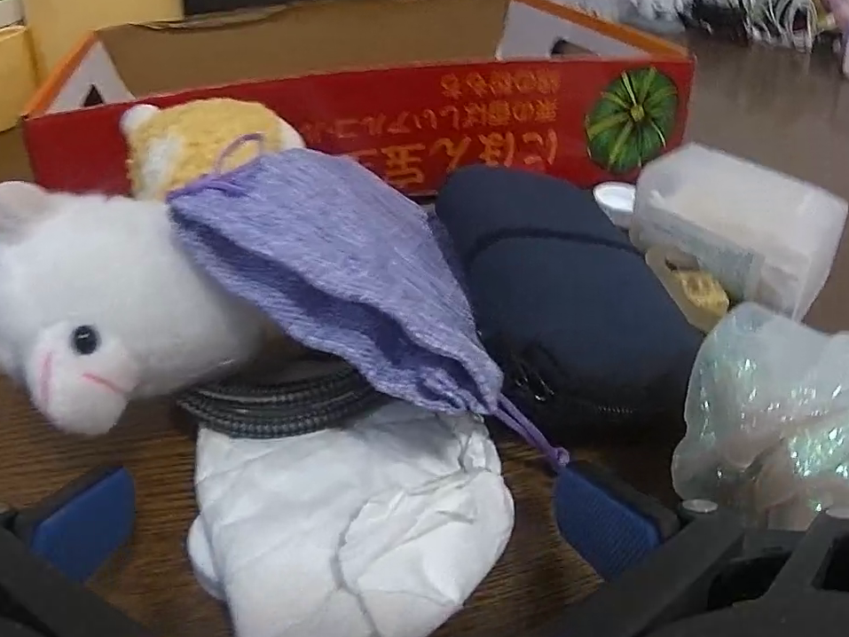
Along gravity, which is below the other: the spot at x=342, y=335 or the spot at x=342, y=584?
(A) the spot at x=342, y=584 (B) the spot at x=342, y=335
(A)
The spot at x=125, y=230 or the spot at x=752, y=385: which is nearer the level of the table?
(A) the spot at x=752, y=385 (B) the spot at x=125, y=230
(A)
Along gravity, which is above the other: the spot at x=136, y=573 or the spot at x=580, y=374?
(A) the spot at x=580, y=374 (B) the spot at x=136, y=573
(A)
